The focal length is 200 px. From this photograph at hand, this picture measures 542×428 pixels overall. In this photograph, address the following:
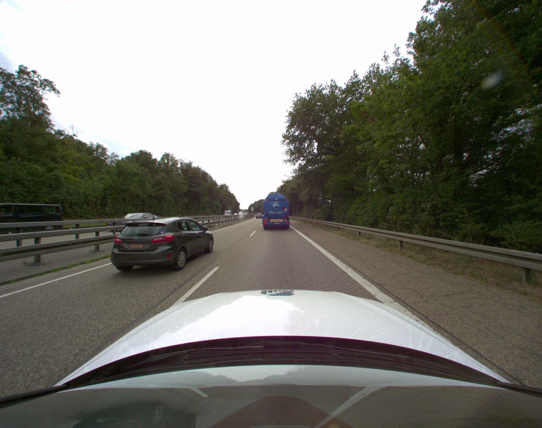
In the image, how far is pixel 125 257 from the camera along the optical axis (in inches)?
156

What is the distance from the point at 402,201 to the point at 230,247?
1000cm

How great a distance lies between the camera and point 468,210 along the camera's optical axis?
9.05m

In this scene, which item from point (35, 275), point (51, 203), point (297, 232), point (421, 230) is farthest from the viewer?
point (51, 203)

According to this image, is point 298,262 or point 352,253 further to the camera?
point 352,253

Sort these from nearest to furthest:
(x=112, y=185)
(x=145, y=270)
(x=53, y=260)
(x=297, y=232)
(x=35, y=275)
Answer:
(x=145, y=270) → (x=35, y=275) → (x=53, y=260) → (x=297, y=232) → (x=112, y=185)

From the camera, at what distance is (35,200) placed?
2064 cm

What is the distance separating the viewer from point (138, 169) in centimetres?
3330

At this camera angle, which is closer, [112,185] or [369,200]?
[369,200]

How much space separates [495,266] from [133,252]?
334 inches

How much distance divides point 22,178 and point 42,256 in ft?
69.7

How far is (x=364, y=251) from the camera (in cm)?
795

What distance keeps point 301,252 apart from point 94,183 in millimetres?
31795

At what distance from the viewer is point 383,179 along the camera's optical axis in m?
15.5

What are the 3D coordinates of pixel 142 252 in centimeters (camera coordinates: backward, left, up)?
(-412, 268, -80)

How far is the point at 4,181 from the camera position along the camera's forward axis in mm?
18183

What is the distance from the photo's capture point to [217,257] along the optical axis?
7.13 m

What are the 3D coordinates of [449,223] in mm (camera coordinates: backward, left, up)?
(-9623, -8285, -513)

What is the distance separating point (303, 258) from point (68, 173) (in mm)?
37360

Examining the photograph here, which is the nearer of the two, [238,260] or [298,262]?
[298,262]

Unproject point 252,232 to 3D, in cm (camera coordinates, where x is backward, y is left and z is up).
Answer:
(-1599, 178, -156)

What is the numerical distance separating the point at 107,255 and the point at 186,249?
2.20 meters

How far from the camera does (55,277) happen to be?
5.05 meters
